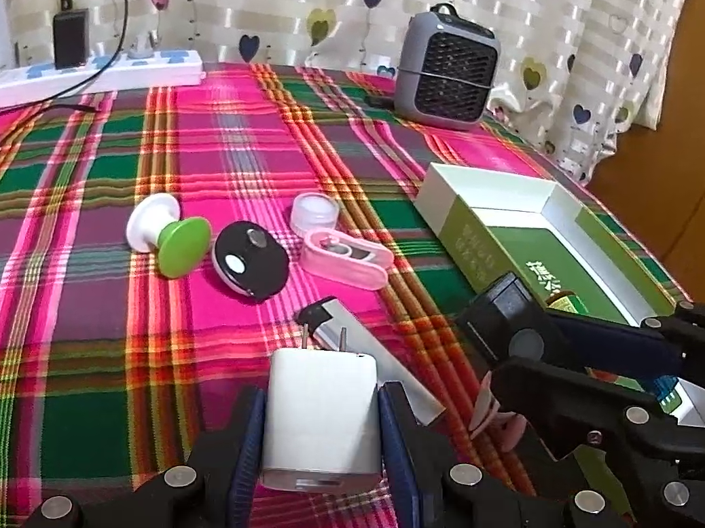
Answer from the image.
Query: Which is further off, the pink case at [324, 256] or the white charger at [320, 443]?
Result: pink case
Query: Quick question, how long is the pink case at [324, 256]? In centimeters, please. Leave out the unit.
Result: 4.5
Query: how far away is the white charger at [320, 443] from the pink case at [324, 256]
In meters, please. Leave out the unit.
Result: 0.123
